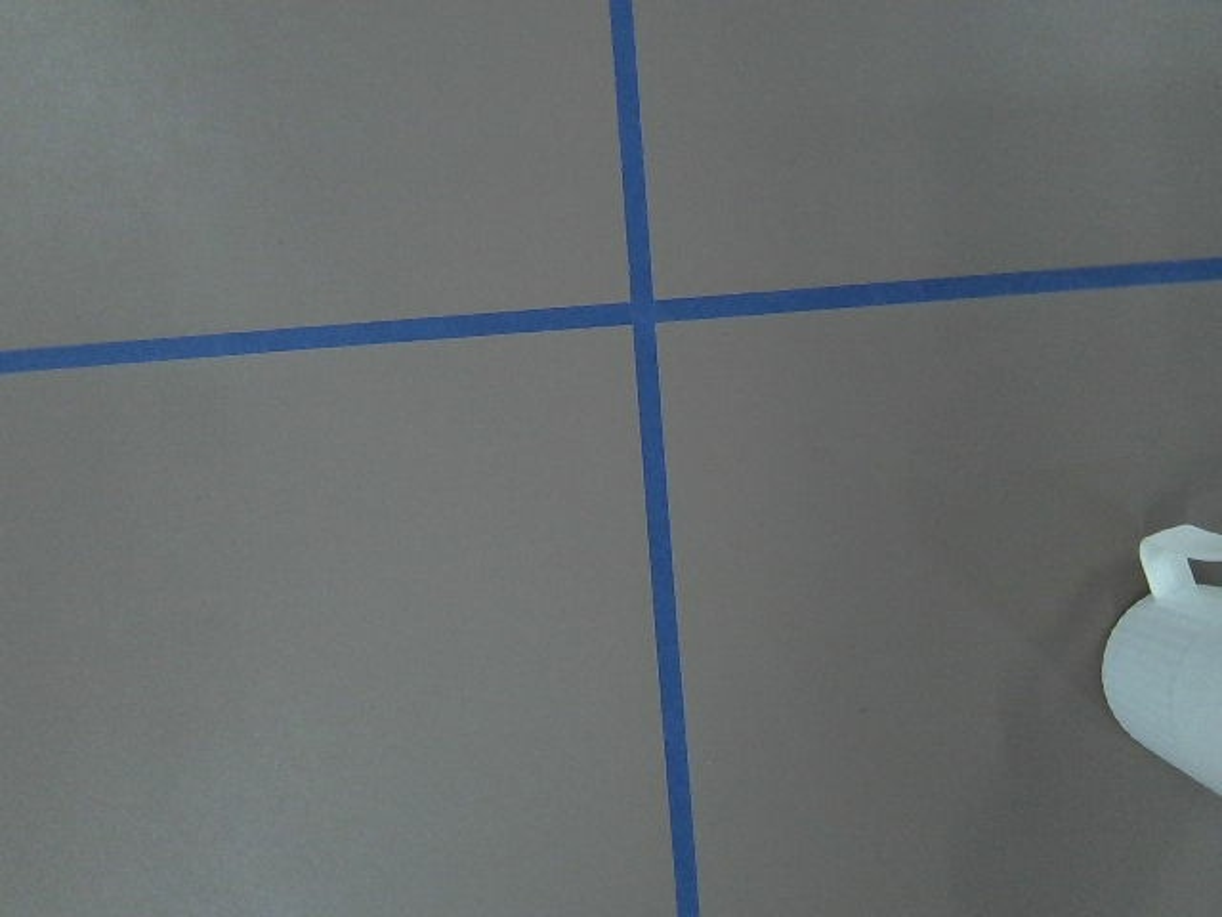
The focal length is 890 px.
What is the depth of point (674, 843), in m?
0.40
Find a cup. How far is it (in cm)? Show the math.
Pixel: (1169, 671)
Endpoints: (1161, 532), (1161, 759)
Size in pixels = 759 - 532 = 227 px
True size ~ 9.2 cm
Distance = focal length * true size / size in pixels = 890 * 9.2 / 227 = 36.1 cm
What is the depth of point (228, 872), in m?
0.40
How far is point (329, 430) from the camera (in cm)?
39.6
